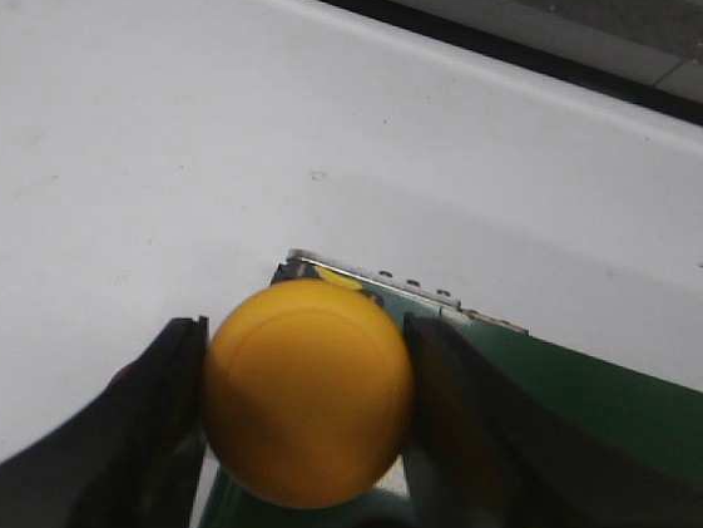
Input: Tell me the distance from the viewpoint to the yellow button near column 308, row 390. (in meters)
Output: 0.106 m
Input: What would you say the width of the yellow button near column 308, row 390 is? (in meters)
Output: 0.037 m
